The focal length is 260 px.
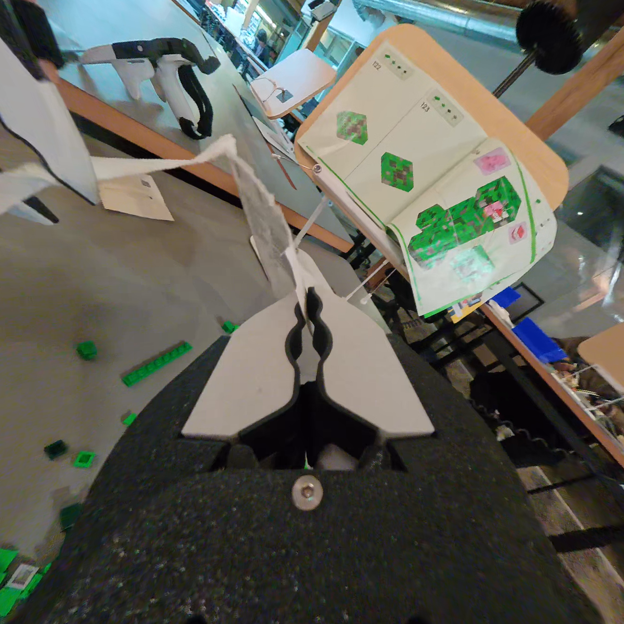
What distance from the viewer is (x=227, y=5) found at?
4891 millimetres

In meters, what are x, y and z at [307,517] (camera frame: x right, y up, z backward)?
(-0.001, -0.037, -0.047)

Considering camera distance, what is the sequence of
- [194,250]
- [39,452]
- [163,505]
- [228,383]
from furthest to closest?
[194,250] > [39,452] > [228,383] > [163,505]

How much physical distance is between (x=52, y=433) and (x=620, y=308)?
4256 mm

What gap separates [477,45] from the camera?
3.516 meters

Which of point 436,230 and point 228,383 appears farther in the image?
point 436,230

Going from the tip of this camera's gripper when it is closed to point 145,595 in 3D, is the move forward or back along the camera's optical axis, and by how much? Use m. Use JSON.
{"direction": "back", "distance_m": 0.105}

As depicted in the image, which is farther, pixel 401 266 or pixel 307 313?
pixel 401 266

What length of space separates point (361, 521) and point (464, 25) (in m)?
5.080

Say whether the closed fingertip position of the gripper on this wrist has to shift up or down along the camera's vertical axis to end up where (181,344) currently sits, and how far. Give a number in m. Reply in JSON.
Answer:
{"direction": "down", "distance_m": 0.041}

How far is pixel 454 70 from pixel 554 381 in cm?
139.1

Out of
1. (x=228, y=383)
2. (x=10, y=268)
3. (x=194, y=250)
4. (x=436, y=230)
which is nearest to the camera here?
(x=228, y=383)

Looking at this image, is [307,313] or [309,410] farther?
[309,410]

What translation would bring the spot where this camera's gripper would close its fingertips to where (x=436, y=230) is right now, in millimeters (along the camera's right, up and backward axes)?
(158, 92, -184)

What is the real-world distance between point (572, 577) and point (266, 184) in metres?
3.194

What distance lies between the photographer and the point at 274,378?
78 millimetres

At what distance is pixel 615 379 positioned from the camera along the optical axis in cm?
109.7

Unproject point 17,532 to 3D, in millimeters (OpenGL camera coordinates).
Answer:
(-148, -111, -132)

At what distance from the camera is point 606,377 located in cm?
111.6

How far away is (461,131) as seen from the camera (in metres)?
0.350

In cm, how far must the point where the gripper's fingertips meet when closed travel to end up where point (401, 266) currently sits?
27.2

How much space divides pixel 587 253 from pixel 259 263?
4084 millimetres

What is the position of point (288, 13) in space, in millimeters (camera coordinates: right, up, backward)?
(-440, 5652, -4963)

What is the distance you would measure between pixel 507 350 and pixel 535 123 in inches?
82.01

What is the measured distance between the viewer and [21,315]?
0.617 feet

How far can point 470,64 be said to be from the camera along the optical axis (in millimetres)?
3571

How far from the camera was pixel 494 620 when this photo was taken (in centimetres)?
3.7
